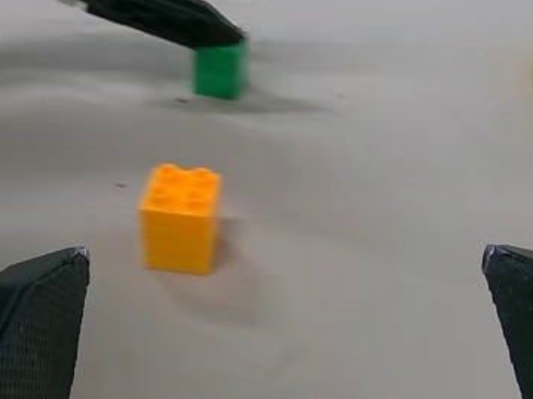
Q: Could you estimate how far the yellow-orange cube seen at (181,217) is from the camera? (Unit: cm)
A: Around 24.2 cm.
Q: Please, the length of the yellow-orange cube seen at (181,217)? (Unit: cm)
A: Around 4.6 cm.
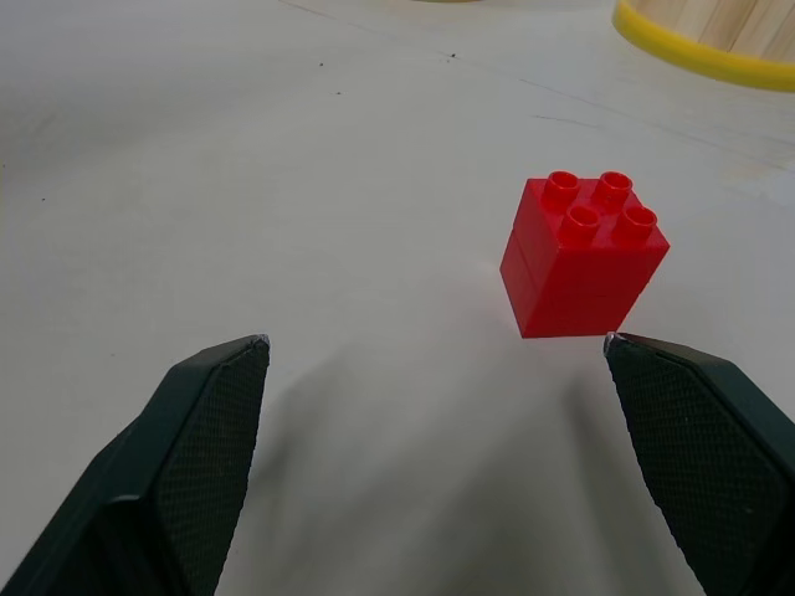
Q: Could you estimate how far the red cube seen at (583,255) is from the camera? (Unit: cm)
A: Around 11.3 cm.
